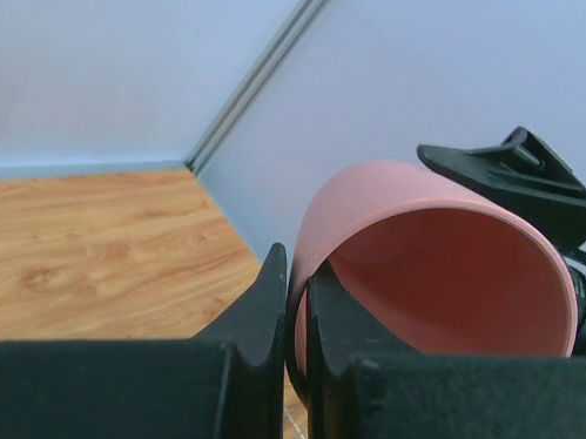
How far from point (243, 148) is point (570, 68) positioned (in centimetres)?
54.4

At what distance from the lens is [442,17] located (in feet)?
2.15

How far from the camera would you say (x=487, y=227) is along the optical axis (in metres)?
0.15

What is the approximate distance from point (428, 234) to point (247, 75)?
690 mm

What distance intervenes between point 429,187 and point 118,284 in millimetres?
545

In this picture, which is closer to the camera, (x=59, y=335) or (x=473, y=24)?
(x=59, y=335)

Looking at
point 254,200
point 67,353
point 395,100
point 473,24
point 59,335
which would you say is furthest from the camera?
point 254,200

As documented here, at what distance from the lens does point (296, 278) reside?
11.6cm

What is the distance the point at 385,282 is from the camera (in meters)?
0.19

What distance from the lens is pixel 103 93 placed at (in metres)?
0.62

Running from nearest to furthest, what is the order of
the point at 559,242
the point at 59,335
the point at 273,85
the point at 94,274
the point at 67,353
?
the point at 67,353, the point at 559,242, the point at 59,335, the point at 94,274, the point at 273,85

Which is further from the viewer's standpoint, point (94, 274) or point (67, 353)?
point (94, 274)

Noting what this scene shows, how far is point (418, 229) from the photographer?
7.36 inches

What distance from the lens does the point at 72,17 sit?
0.50m

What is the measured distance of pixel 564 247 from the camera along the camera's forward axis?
190 millimetres

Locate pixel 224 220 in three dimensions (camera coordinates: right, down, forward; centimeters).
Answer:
(-12.3, 0.1, 83.2)

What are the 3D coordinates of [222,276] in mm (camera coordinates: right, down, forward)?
(-110, 89, 727)

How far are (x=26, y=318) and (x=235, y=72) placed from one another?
1.634 feet

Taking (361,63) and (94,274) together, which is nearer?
(94,274)

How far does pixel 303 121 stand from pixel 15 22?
1.477 ft

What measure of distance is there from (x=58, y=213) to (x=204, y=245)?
227 millimetres

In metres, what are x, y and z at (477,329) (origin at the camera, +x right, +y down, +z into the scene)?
(0.061, 0.036, 0.150)

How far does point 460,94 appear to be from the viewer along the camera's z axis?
65.8 cm
